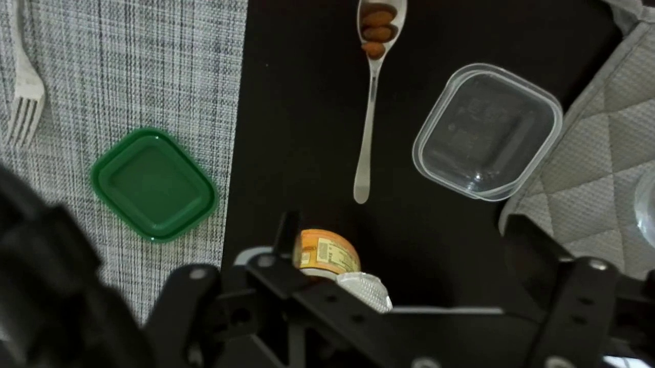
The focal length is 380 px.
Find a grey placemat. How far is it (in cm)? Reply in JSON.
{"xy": [137, 59], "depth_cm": 28.3}
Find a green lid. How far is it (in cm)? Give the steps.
Pixel: (151, 183)
Endpoints: (114, 145), (192, 227)
Size in pixels = sqrt((192 - 114)^2 + (227 - 145)^2) = 113 px
Real size: about 9.2 cm
Distance from the camera = focal length * real size / size in pixels = 380 * 9.2 / 113 = 30.9 cm
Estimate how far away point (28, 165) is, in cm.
32.0
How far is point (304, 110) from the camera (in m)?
0.296
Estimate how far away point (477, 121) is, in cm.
29.4
